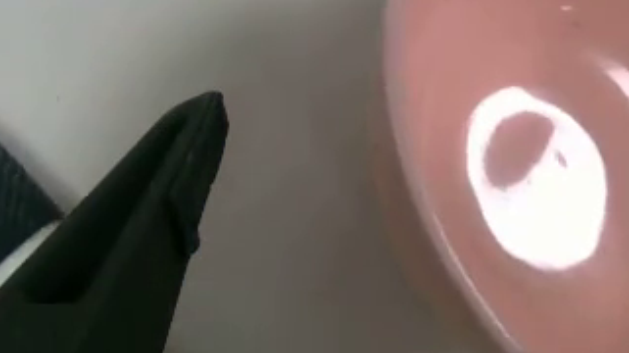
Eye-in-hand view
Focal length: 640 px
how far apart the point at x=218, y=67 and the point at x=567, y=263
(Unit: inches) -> 4.4 inches
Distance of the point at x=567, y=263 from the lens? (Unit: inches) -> 7.1 inches
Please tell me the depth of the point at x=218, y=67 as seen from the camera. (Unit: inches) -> 6.9 inches
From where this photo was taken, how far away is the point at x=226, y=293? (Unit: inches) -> 6.3 inches
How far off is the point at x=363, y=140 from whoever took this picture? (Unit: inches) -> 7.0 inches
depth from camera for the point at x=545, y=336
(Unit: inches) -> 6.5 inches
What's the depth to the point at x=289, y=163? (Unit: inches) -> 6.8 inches
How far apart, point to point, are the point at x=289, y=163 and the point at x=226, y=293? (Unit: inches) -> 1.4 inches
